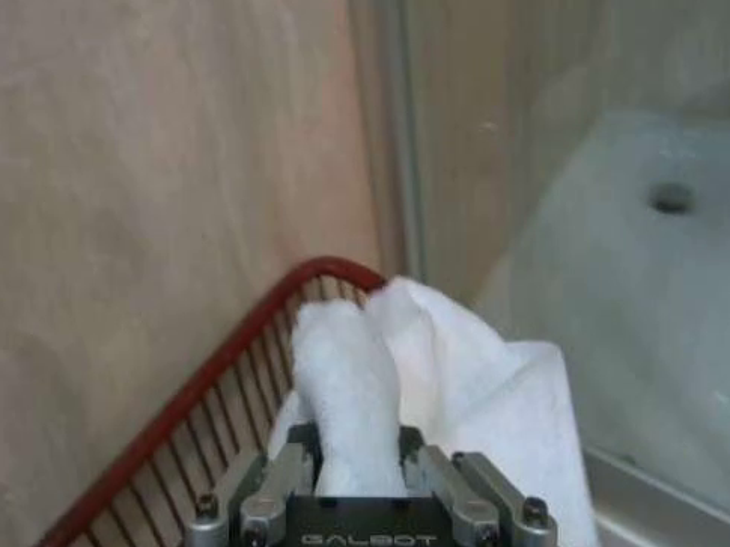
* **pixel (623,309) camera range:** 44 cm.
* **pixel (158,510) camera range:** 39 cm.
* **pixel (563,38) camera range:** 39 cm.
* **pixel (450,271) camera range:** 53 cm.
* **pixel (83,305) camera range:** 31 cm.
